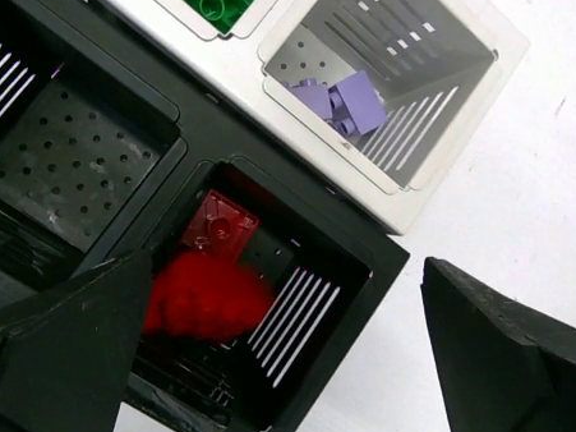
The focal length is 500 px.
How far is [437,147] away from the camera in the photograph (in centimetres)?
20.5

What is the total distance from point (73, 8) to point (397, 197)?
0.14 metres

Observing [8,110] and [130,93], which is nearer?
[130,93]

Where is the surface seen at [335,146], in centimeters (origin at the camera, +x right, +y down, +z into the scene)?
(1.8, -2.7, 19.3)

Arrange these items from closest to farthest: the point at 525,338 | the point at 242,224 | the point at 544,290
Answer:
the point at 525,338
the point at 242,224
the point at 544,290

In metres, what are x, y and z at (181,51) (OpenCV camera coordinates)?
(-0.038, -0.058, 0.178)

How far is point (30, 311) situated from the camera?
98mm

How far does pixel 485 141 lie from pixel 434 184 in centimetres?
18.0

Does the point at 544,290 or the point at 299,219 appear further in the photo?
the point at 544,290

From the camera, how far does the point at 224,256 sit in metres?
0.27

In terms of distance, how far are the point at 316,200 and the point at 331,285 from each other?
50 mm

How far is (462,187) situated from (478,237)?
3.8 cm

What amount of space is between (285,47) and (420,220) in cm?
14.9

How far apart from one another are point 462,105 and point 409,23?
5.2cm

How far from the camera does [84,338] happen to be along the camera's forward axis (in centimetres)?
10.9

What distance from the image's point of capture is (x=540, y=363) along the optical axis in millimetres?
74

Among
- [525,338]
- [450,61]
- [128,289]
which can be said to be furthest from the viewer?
[450,61]

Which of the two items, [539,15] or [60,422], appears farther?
[539,15]

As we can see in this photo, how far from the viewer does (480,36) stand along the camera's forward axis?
0.21 metres

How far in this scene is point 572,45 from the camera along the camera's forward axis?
0.38 meters

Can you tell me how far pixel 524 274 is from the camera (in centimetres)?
37.1

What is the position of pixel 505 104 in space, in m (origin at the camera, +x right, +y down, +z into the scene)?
(0.160, -0.082, 0.362)

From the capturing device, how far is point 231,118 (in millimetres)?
184
